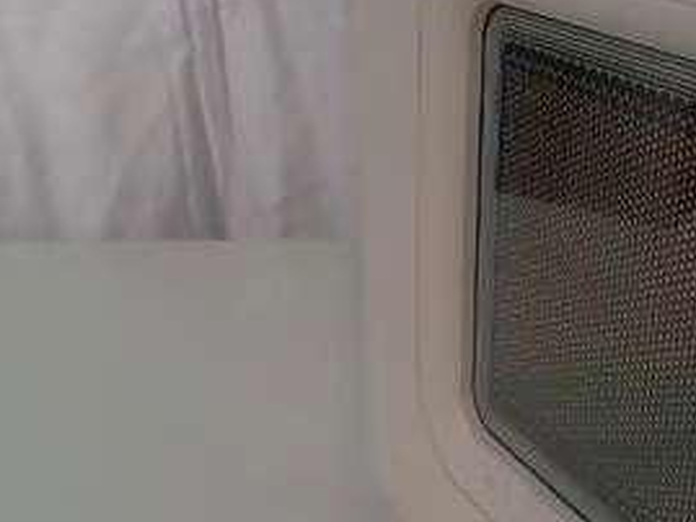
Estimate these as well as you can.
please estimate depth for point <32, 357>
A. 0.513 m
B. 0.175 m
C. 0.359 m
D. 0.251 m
A
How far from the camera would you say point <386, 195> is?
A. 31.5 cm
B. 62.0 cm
A
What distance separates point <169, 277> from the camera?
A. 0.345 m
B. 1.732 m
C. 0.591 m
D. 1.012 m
C
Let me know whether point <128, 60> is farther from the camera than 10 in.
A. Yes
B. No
A
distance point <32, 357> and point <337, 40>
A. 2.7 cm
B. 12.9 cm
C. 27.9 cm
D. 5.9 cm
C
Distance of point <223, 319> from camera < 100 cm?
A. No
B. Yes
B
